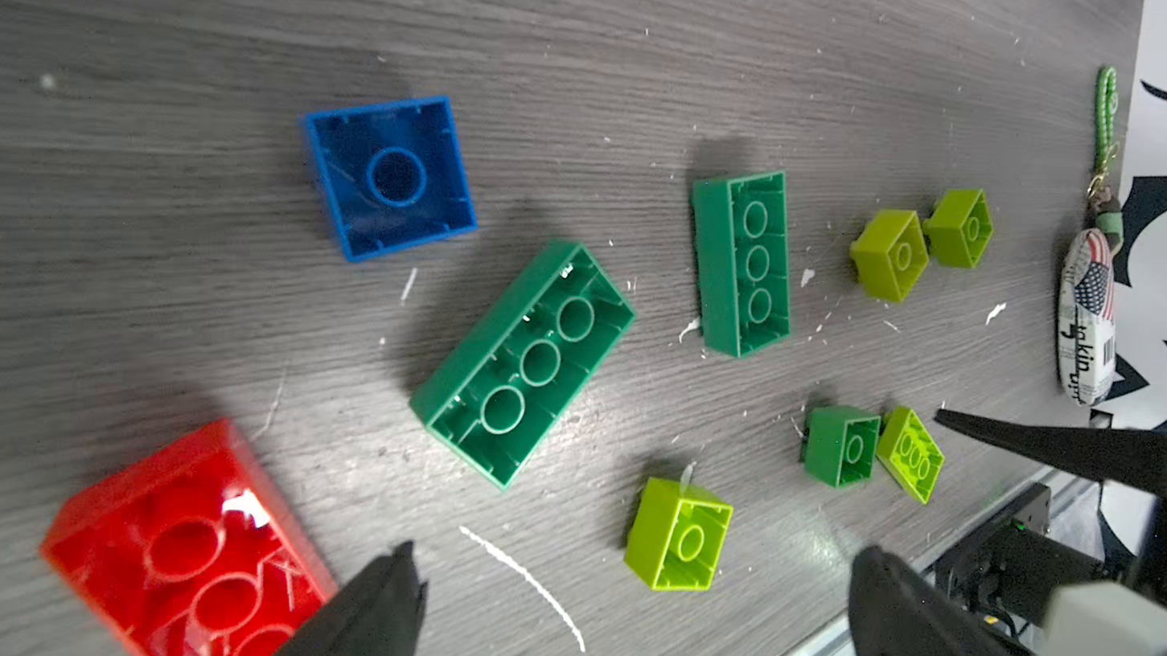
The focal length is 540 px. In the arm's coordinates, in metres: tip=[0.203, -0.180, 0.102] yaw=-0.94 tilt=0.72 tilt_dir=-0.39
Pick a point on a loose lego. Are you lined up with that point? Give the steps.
Loose lego: pixel (524, 360)
Spot straight below the gripper: (480, 456)
Error right in the picture ~ 0.017 m
Error up in the picture ~ 0.021 m
Picture right, in the arm's axes = (cos(yaw), sin(yaw)) = (cos(-0.94), sin(-0.94)) = (0.590, -0.808)
Picture up, in the arm's axes = (-sin(yaw), cos(yaw)) = (0.808, 0.590)
Move = error right * picture right + error up * picture up = 0.017 * (0.590, -0.808) + 0.021 * (0.808, 0.590) = (0.027, -0.001) m
Target = tip + move = (0.203, -0.180) + (0.027, -0.001) = (0.230, -0.181) m
Distance to move = sqrt(0.027**2 + (-0.001)**2) = 0.027 m
Lined up (within 0.02 m)? 0.027 >= 0.02, so no
